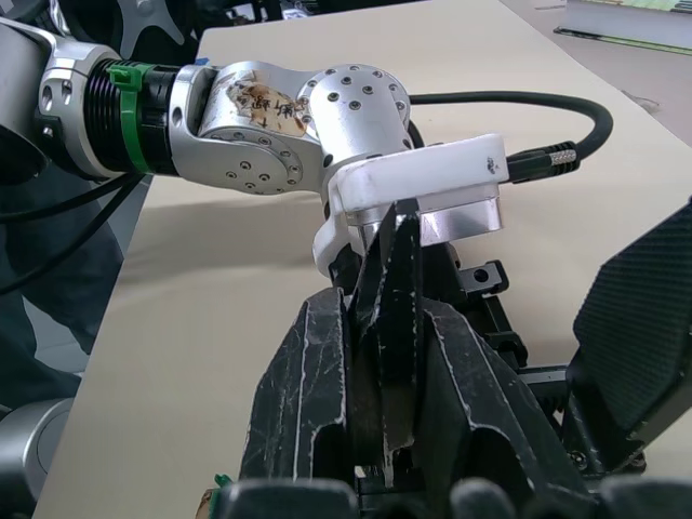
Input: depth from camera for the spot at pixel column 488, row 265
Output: The camera is separated from the spot at pixel column 488, row 265 by 15.6 cm.
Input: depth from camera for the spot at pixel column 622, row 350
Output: The camera is separated from the spot at pixel column 622, row 350 by 7.7 cm.
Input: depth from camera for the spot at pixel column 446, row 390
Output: The camera is separated from the spot at pixel column 446, row 390 by 6.6 cm.
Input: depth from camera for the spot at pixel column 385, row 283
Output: The camera is separated from the spot at pixel column 385, row 283 by 7.1 cm.
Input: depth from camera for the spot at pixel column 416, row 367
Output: The camera is separated from the spot at pixel column 416, row 367 by 7.5 cm.
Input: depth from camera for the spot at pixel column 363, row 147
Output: The camera is separated from the spot at pixel column 363, row 147 by 18.2 cm.
